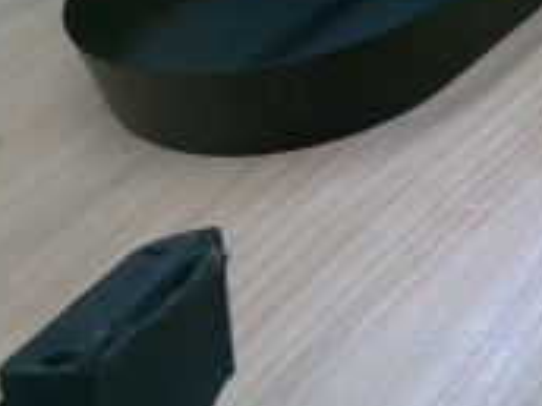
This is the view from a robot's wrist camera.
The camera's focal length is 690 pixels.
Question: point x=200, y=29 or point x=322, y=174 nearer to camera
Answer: point x=322, y=174

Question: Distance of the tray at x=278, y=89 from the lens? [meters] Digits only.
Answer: 0.206

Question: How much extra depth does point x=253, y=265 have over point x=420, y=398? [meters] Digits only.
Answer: 0.044

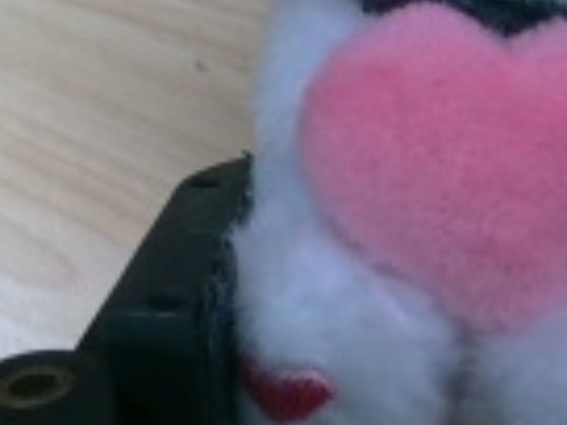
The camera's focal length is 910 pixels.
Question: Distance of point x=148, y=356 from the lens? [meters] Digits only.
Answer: 0.075

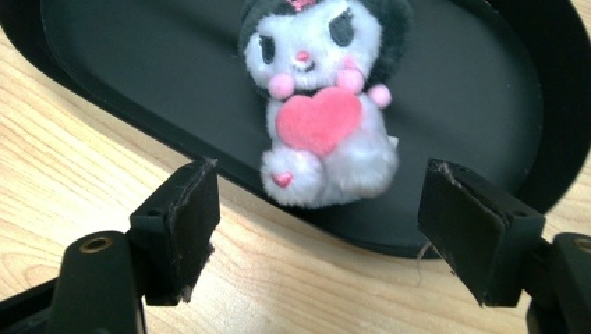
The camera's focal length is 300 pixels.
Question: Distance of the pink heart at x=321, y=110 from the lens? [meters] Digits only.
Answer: 0.111

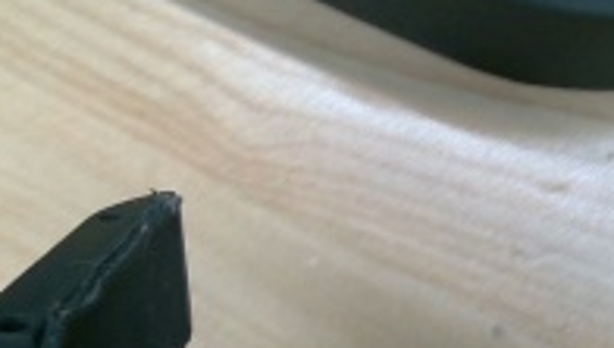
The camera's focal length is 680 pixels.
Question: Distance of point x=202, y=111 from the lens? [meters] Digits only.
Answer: 0.155

